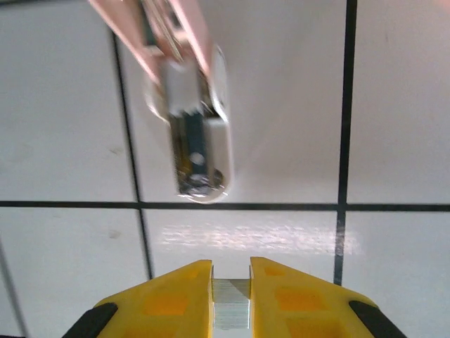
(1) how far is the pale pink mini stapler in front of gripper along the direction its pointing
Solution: Approximately 2.6 cm
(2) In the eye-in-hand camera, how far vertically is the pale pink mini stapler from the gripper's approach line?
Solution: Up: 7.2 cm
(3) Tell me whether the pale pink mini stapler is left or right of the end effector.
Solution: Left
